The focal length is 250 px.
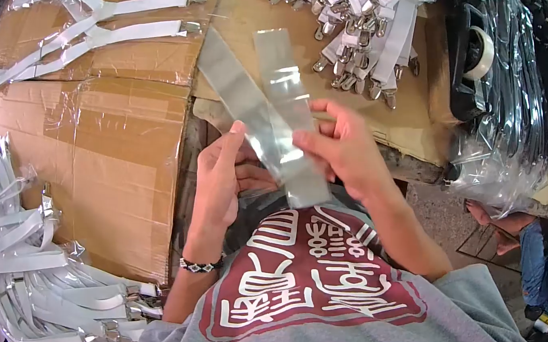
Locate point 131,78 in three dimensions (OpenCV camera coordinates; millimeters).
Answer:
(-217, -140, 311)

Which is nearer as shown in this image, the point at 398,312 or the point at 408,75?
the point at 398,312

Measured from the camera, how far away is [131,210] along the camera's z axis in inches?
13.23

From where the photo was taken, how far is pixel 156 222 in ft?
1.112

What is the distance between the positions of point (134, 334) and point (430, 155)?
23.60 inches

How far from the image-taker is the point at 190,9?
0.299m

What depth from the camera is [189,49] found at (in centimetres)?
30.8

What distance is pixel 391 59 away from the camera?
0.302 m

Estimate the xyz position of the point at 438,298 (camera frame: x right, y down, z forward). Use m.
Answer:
(0.189, 0.147, 0.208)

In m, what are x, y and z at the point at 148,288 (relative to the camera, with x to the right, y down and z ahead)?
(-0.211, 0.201, 0.347)

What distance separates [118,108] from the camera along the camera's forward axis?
0.315 metres

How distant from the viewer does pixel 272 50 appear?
12.65 inches

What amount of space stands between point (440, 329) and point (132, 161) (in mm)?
452

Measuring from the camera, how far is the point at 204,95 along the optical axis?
32.8 centimetres

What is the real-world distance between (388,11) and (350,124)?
0.176 metres

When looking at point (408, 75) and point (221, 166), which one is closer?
point (221, 166)

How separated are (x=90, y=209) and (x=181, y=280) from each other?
0.207 m

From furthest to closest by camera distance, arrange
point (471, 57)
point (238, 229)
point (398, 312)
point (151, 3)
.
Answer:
point (238, 229)
point (151, 3)
point (471, 57)
point (398, 312)

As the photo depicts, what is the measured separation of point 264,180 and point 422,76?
32.1 cm

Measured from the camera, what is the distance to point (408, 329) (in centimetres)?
18.1

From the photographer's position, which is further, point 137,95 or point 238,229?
point 238,229

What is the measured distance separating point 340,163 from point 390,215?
0.297 feet

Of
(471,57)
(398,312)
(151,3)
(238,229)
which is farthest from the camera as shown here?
(238,229)
